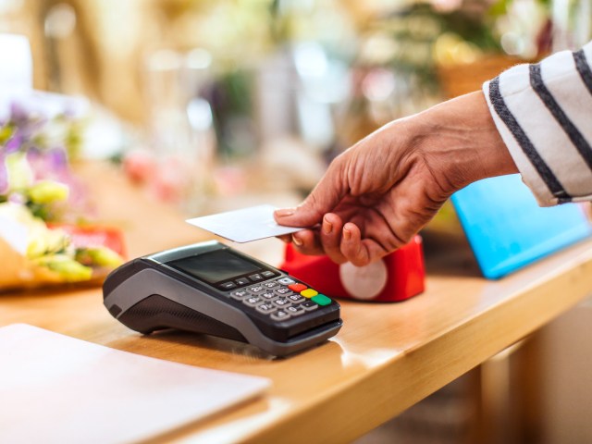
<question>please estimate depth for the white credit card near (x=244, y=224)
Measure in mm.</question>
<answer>Maybe 706 millimetres.</answer>
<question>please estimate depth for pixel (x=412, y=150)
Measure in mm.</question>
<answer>Maybe 729 millimetres.</answer>
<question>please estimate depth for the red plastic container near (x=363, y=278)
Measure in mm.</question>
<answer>Maybe 756 millimetres.</answer>
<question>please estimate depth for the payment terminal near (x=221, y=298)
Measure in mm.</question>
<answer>Maybe 639 millimetres.</answer>
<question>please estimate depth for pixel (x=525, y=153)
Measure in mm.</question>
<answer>Maybe 663 millimetres.</answer>
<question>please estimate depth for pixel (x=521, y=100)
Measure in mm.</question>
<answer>Maybe 666 millimetres.</answer>
